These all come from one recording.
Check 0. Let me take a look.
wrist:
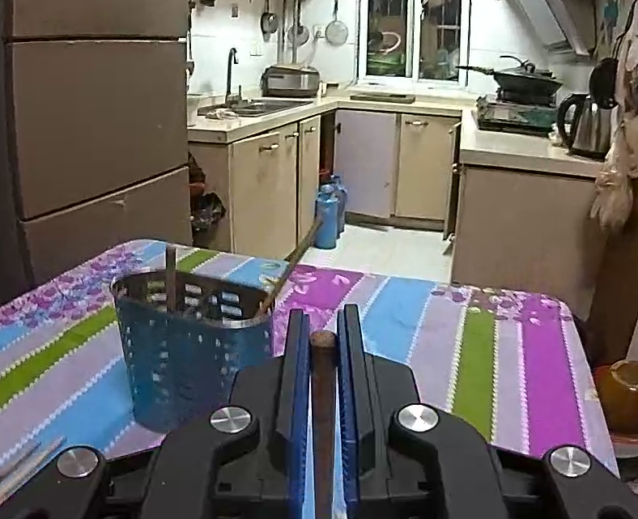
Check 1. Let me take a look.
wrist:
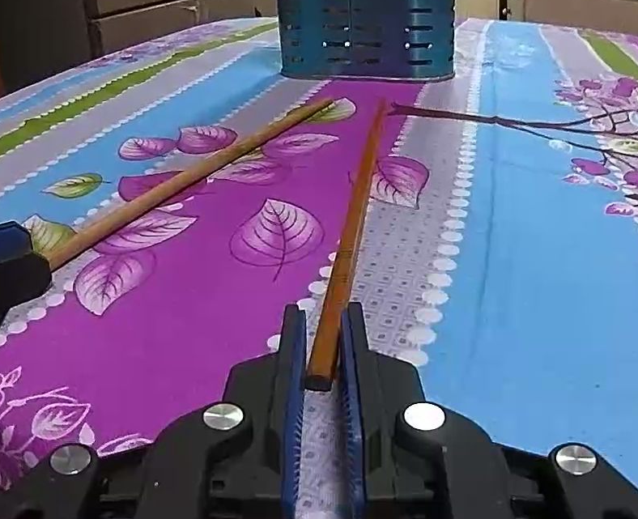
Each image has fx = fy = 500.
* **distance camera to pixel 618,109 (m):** 0.28
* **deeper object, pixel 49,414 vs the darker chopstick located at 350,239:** darker chopstick located at 350,239
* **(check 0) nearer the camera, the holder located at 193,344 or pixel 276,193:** holder located at 193,344
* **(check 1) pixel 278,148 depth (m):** 0.26
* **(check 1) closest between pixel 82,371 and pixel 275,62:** pixel 82,371
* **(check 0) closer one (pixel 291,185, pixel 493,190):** pixel 493,190
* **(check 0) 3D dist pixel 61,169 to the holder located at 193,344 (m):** 0.72
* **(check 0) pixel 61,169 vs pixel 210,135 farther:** pixel 210,135
